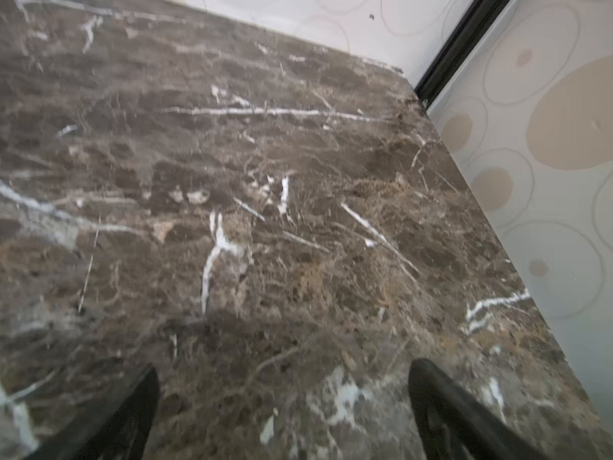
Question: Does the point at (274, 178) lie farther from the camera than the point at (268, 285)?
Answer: yes

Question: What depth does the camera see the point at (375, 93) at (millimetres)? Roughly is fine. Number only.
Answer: 377

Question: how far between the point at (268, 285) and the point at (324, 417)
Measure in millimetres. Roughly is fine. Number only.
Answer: 77

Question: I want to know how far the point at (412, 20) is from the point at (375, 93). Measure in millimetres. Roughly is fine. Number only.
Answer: 132

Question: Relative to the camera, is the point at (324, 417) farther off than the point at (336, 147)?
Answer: no

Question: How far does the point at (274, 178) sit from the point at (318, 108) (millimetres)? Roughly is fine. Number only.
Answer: 130

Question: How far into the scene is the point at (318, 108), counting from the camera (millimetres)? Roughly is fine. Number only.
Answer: 307

